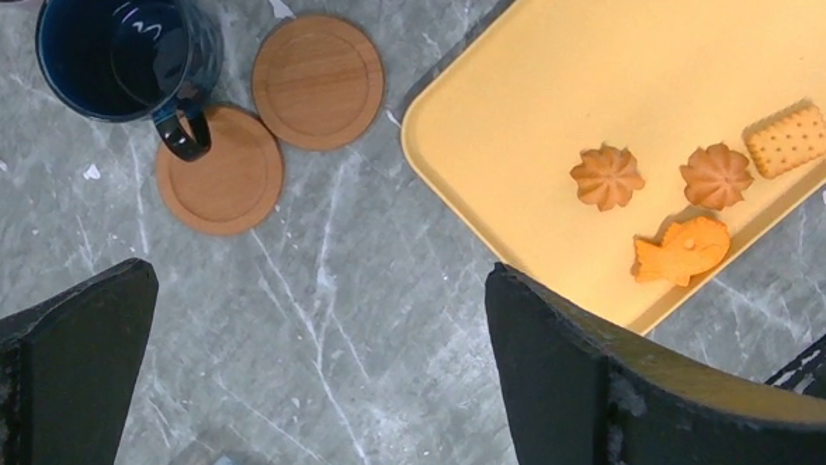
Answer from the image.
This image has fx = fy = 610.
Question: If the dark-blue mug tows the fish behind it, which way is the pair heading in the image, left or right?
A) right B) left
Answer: B

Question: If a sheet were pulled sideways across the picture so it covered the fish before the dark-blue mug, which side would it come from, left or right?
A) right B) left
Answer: A

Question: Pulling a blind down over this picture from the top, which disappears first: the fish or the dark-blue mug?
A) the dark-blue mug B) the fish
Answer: A

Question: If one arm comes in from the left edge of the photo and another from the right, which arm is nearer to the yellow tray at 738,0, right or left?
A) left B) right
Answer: B

